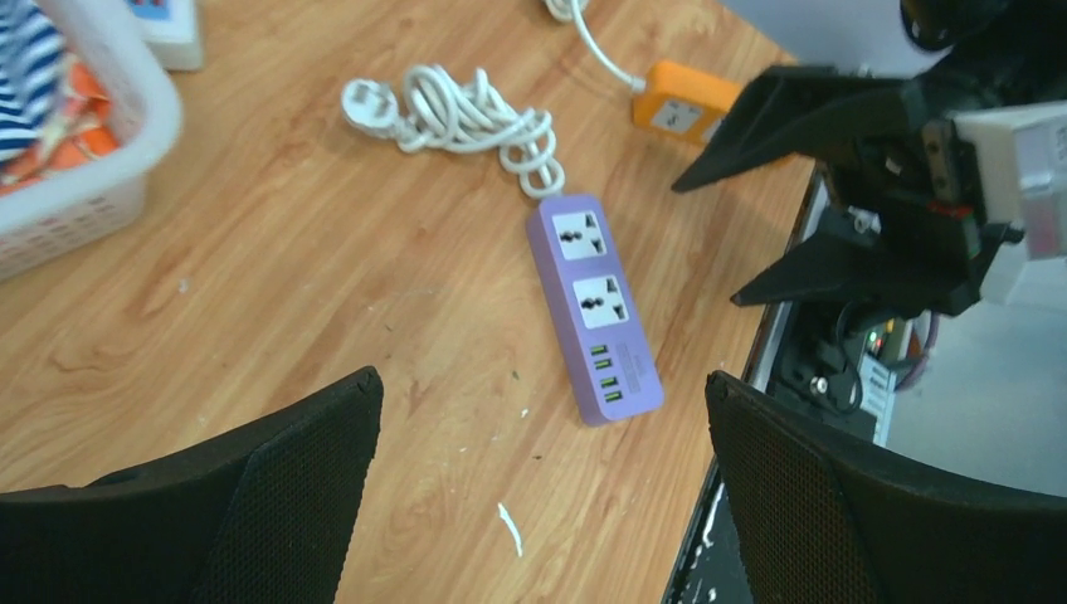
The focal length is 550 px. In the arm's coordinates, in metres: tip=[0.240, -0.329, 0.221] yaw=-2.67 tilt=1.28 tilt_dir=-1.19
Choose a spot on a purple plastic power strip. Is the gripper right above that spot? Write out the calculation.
Purple plastic power strip: pixel (609, 359)
Going straight down, the gripper lands at: (442, 459)
Error right in the image ~ 0.098 m
Error up in the image ~ 0.065 m
Image right, in the arm's axes = (cos(yaw), sin(yaw)) = (cos(-2.67), sin(-2.67)) = (-0.891, -0.454)
Image up, in the arm's axes = (-sin(yaw), cos(yaw)) = (0.454, -0.891)
Move = error right * image right + error up * image up = 0.098 * (-0.891, -0.454) + 0.065 * (0.454, -0.891) = (-0.058, -0.102) m
New position = tip + move = (0.240, -0.329) + (-0.058, -0.102) = (0.182, -0.431) m
Distance to move = sqrt((-0.058)**2 + (-0.102)**2) = 0.117 m
Lined up (within 0.02 m)? 0.117 >= 0.02, so no
